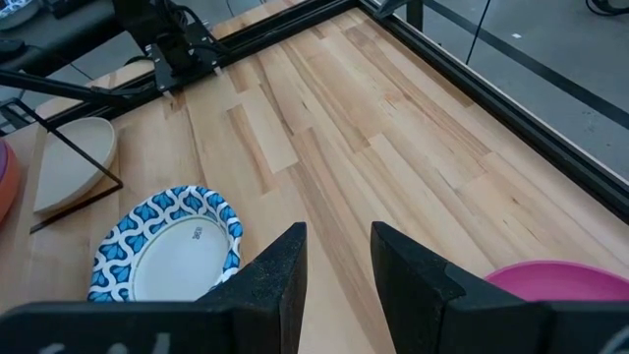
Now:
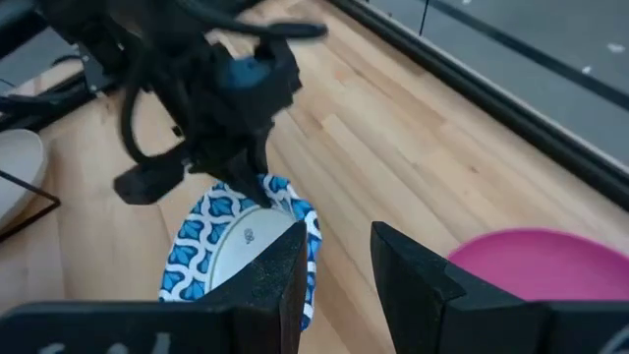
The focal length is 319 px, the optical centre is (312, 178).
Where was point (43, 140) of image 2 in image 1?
[115, 127]
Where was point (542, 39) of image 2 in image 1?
[594, 79]
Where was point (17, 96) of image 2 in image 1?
[96, 88]
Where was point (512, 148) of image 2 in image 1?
[555, 184]
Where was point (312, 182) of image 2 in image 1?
[354, 194]
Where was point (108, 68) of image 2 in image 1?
[176, 71]
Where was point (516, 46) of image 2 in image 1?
[565, 84]
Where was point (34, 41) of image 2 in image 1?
[113, 41]
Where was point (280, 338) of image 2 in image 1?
on the gripper
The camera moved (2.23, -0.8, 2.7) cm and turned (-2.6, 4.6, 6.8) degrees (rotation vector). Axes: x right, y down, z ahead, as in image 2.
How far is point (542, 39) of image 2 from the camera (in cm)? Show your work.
Same point in image 1: (594, 79)
Lens distortion: small
Without the rotation = (594, 79) rotated by (2.6, -4.6, -6.8) degrees = (542, 40)
Disparity in y = 40 - 39 = 1 px, too small to triangulate
Estimated depth ≈ 148.5 cm
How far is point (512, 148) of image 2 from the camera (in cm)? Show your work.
Same point in image 1: (555, 184)
Lens distortion: small
Without the rotation = (555, 184) rotated by (2.6, -4.6, -6.8) degrees = (516, 144)
Disparity in x = 516 - 512 = 4 px, too small to triangulate
Estimated depth ≈ 33.9 cm
